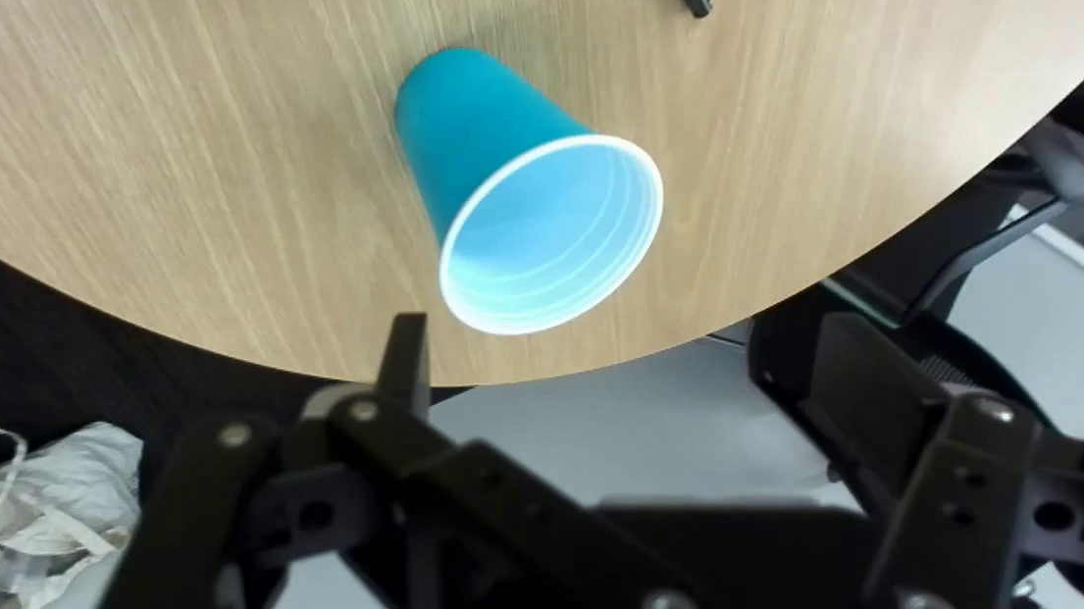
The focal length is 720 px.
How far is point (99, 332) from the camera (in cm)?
127.2
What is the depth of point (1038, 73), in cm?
58.0
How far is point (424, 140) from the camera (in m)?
0.305
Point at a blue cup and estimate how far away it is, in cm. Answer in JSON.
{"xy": [539, 188], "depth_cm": 33.4}
